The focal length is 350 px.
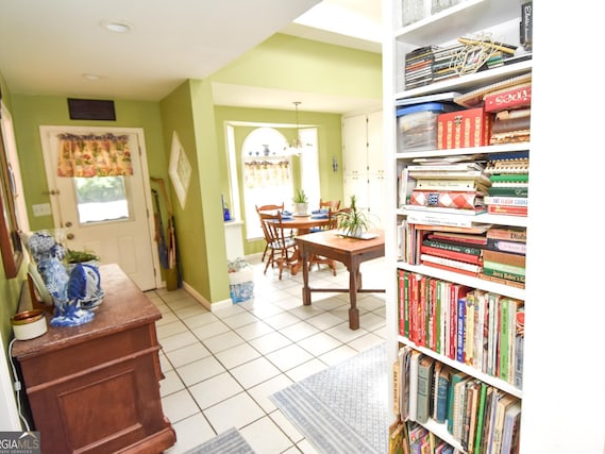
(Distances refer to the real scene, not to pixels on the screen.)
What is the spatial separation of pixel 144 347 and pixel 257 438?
2.67 ft

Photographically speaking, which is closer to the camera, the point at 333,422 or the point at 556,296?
the point at 556,296

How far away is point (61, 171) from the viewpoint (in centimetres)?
371

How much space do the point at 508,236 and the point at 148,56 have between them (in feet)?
8.73

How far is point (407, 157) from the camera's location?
141 centimetres

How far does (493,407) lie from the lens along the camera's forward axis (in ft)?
3.99

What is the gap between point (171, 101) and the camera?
3.81 meters

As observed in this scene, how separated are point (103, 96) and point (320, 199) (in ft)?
11.6

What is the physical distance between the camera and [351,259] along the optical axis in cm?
301

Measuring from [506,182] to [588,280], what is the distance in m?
0.41

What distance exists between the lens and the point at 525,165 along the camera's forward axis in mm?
1083

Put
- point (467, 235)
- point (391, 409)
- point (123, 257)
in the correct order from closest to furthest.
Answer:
point (467, 235), point (391, 409), point (123, 257)

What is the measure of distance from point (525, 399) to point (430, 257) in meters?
0.56

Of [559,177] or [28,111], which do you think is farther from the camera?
[28,111]

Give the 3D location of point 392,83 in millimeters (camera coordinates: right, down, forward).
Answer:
(360, -570, 1375)

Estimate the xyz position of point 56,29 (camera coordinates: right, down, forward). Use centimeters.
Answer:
(-142, -114, 206)

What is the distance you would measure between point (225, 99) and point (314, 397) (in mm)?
3715

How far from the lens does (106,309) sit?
6.09ft

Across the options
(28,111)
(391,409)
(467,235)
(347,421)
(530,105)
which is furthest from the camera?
(28,111)

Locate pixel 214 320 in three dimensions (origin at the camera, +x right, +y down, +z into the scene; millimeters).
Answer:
(-881, 938, 3520)

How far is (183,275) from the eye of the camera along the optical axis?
14.6ft

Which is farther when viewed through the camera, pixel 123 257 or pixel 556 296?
pixel 123 257

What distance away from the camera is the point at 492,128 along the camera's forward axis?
1.17 meters
